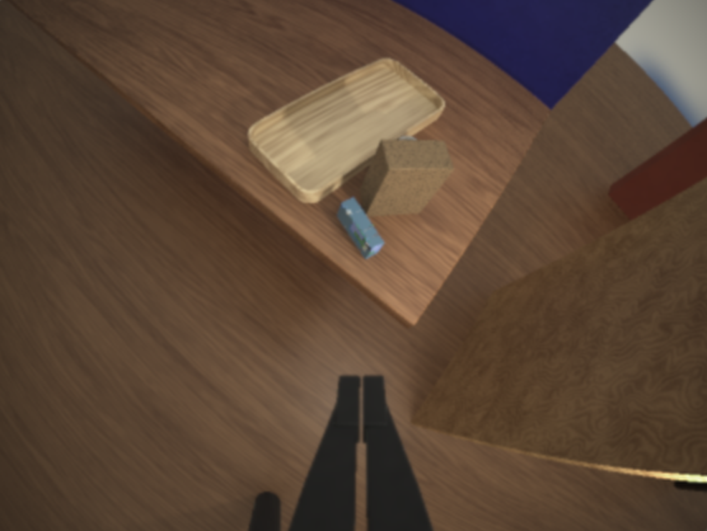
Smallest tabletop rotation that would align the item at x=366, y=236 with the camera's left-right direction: 57°
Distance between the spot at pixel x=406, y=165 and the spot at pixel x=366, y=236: 101 mm
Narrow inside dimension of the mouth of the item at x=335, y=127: 141 mm
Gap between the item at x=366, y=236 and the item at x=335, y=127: 32 mm
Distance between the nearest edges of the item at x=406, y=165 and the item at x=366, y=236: 15 mm
